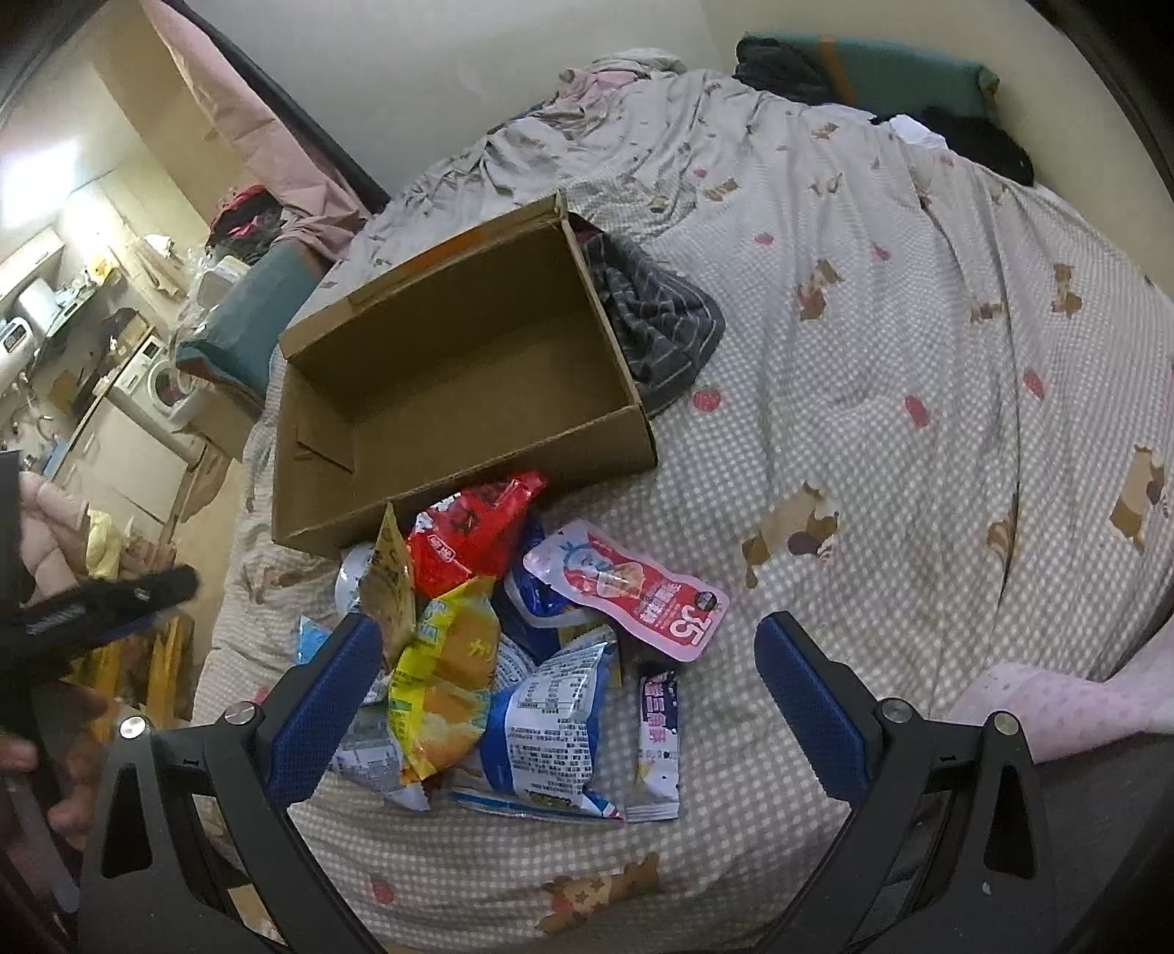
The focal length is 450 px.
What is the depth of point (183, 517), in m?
1.836
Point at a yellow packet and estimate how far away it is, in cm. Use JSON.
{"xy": [438, 693], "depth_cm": 18.7}
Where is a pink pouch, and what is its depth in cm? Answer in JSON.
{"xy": [670, 610], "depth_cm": 23.1}
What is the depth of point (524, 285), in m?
0.357
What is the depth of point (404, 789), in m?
0.206
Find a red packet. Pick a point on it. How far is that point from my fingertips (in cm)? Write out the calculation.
Where the fingertips would meet: at (572, 613), depth ≈ 12.9 cm
Red packet: at (467, 534), depth ≈ 24.3 cm
Forward = object depth - fingertip depth = 24.3 - 12.9 = 11.4 cm
Right of the fingertips ≈ -5.7 cm
Down from the fingertips ≈ -1.1 cm
Distance = √(forward² + right² + down²) = √(11.4² + (-5.7)² + (-1.1)²) = 12.8 cm
